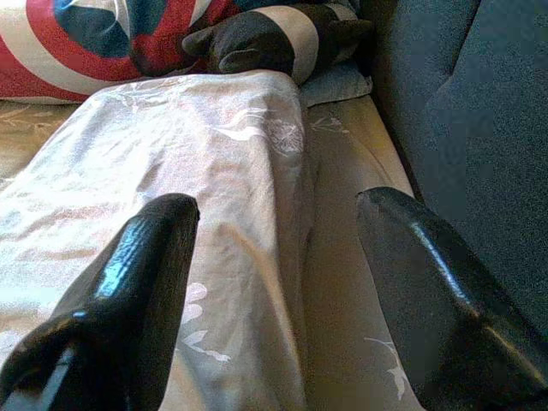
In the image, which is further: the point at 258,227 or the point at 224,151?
the point at 224,151

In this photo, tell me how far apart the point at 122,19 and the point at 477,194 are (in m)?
0.593

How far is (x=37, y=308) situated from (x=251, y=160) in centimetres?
23.2

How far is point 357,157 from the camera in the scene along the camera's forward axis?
570 millimetres

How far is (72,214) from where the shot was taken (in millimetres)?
358

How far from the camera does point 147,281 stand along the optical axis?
0.060 metres

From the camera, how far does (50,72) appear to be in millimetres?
609

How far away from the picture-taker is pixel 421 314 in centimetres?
6.9

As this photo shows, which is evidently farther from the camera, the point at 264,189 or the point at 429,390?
the point at 264,189

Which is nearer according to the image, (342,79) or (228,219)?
(228,219)

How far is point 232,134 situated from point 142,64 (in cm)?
31.5

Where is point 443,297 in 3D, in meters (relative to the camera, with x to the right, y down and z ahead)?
(0.032, 0.017, 0.062)

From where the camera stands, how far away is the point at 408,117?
499mm

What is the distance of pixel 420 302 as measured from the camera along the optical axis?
69 mm

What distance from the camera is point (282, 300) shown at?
0.271 m

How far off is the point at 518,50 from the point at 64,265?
42.5 cm

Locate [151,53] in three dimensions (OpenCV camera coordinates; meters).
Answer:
(-0.207, -0.261, 0.604)

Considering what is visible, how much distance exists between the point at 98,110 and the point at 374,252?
1.710 ft

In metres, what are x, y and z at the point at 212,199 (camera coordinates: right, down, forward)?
(-0.056, -0.003, 0.341)

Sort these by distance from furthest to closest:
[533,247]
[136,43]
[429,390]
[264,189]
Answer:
[136,43]
[264,189]
[533,247]
[429,390]

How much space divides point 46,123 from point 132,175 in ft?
1.359

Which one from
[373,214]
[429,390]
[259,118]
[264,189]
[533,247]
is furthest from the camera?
[259,118]

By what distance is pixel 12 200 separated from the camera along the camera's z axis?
0.391 m
